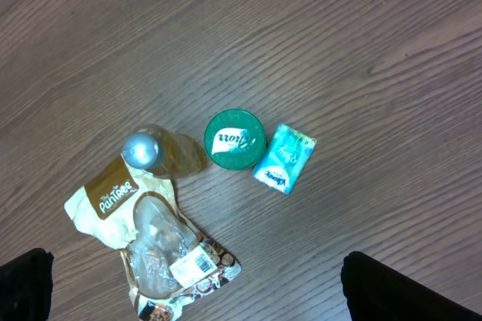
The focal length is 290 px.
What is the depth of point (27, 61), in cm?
44.8
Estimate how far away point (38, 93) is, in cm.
44.4
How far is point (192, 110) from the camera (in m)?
0.40
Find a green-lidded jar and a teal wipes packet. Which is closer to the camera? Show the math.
Green-lidded jar: pixel (236, 139), depth ≈ 29.9 cm
Teal wipes packet: pixel (279, 168), depth ≈ 35.1 cm
Comparison: 29.9 < 35.1
Closer to the camera: green-lidded jar
